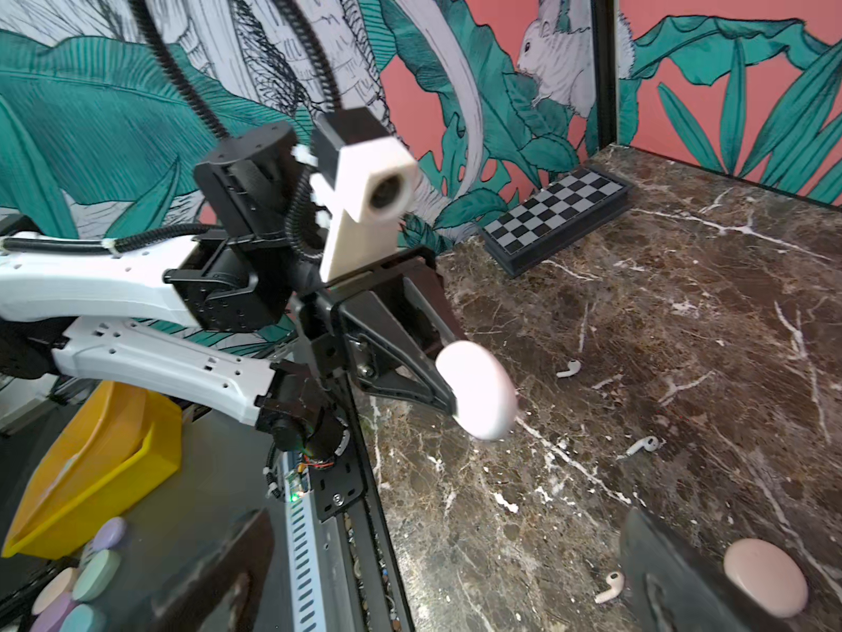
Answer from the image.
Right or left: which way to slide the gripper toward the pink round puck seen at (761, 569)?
right
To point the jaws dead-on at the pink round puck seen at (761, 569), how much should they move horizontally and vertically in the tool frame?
right 25.6 cm, down 20.0 cm
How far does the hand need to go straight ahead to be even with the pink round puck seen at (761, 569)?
10.6 cm
